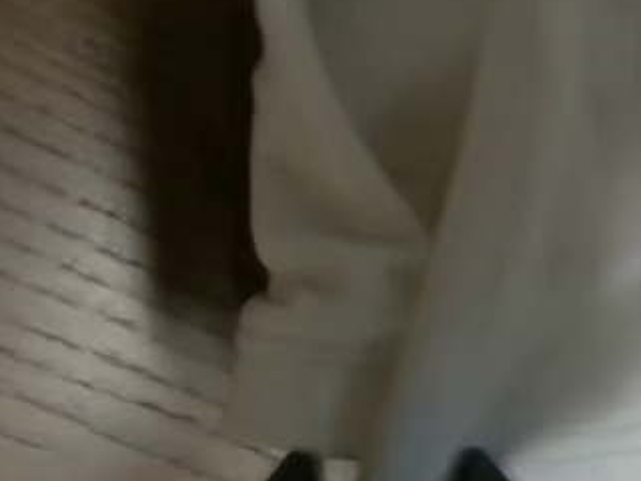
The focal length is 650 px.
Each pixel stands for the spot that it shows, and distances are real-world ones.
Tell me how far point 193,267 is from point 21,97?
0.039m

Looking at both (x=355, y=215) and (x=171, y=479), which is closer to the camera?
(x=355, y=215)

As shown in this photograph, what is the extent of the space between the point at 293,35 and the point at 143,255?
0.154 feet

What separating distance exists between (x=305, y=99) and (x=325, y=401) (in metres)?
0.050

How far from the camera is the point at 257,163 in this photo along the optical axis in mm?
113

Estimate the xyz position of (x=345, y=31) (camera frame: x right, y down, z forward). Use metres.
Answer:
(0.004, -0.034, 0.107)

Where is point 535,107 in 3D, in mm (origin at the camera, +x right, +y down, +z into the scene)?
(37, -23, 108)

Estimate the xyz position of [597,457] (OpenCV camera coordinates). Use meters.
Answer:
(0.055, 0.043, 0.124)

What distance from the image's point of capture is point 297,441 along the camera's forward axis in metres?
0.110

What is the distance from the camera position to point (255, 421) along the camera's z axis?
11.8cm

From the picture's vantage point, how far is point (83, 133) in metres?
0.112

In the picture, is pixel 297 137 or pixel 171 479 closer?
pixel 297 137

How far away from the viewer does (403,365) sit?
0.341 ft

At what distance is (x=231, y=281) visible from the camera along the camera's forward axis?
0.403ft

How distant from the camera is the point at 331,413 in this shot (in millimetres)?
107

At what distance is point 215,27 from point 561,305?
0.255 ft

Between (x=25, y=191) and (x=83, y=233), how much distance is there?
1.1cm

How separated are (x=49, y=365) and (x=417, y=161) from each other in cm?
7.7

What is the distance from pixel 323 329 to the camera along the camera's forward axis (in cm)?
11.0

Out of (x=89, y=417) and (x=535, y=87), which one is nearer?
(x=535, y=87)

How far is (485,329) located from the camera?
4.34 inches
